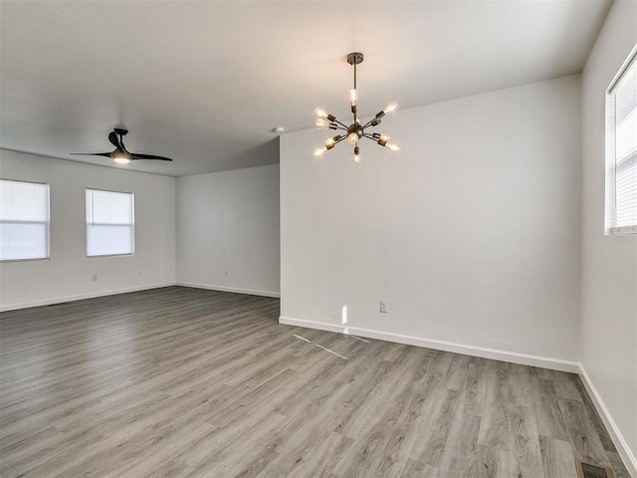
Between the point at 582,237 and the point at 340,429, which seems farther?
the point at 582,237

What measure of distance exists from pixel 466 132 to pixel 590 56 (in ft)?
3.59

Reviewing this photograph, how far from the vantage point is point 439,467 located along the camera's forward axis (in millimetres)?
1806

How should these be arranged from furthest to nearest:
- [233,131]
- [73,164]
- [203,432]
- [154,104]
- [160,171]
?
[160,171]
[73,164]
[233,131]
[154,104]
[203,432]

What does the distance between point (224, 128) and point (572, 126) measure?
3.94 metres

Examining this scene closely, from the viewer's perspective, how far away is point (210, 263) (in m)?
7.71

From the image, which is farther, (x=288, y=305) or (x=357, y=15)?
(x=288, y=305)

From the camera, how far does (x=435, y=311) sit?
3.62 m

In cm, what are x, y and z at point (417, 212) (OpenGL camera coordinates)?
(113, 30, -370)

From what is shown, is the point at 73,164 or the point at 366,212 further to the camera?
the point at 73,164

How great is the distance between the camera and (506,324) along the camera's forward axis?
3.27 metres

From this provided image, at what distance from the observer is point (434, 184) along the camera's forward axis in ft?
11.8

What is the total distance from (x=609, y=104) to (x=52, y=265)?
8.06m

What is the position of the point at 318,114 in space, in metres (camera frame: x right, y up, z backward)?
(0.00, 0.95, -2.47)

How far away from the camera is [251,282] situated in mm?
7125

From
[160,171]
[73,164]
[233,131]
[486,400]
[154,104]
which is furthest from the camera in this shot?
[160,171]

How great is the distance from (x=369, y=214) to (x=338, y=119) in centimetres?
128

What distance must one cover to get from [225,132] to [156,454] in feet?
12.8

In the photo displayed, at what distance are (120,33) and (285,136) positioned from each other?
257 cm

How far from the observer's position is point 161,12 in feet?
6.84

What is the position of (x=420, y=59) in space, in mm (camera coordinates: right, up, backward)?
(846, 1490, -2688)

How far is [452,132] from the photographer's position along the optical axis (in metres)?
3.51

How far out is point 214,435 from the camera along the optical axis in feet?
6.88
